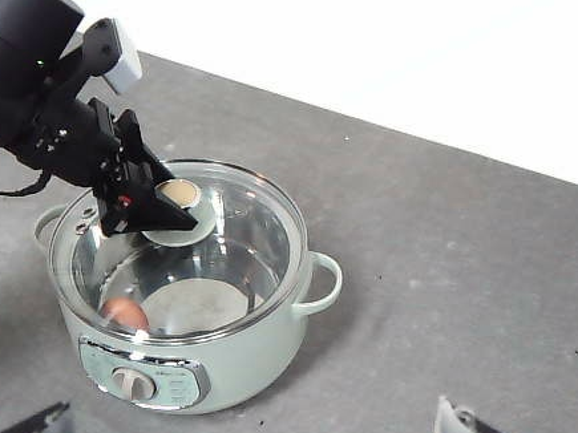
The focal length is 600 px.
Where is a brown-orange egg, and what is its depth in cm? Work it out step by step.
Pixel: (118, 310)
Edge pixels: (104, 303), (147, 320)
Apparent span = √((147 - 104)² + (320 - 303)²) = 46 px
Physical span ≈ 4.6 cm
Depth = focal length · physical span / apparent span = 600 · 4.6 / 46 = 60.0 cm
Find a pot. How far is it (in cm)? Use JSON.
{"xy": [217, 340], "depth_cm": 49.2}
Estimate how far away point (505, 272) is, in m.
0.71
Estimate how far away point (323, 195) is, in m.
0.80
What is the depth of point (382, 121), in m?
0.90
